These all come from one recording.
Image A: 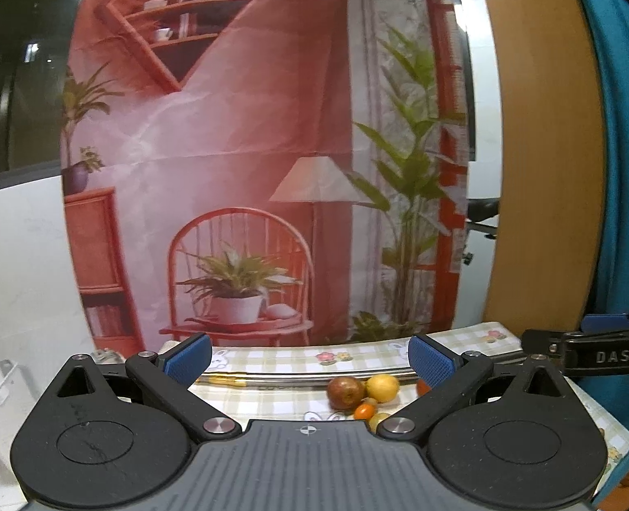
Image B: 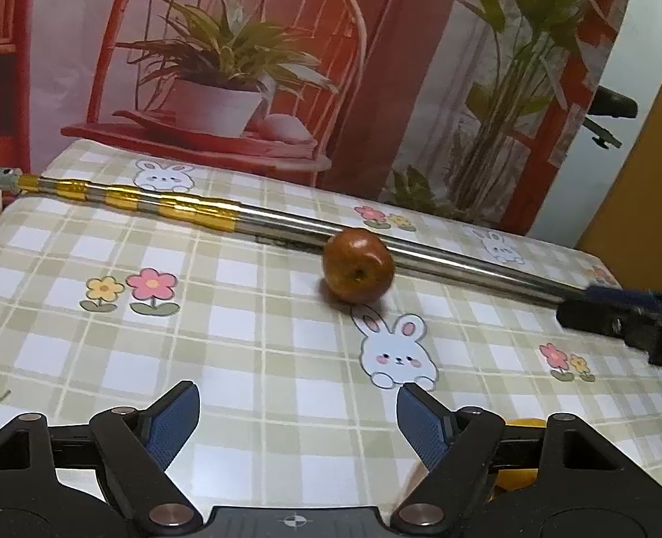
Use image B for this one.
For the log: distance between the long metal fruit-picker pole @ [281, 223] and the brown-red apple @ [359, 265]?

11.1 centimeters.

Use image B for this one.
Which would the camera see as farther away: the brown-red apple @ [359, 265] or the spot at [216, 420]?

The brown-red apple @ [359, 265].

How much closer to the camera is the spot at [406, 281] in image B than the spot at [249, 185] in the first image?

43.3 centimeters.

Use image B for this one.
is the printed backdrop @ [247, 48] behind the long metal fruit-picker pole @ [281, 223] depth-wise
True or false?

True.

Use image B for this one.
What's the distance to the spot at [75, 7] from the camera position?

55.2 centimeters.

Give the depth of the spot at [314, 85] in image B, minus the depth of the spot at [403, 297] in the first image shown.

-30.9 centimeters.

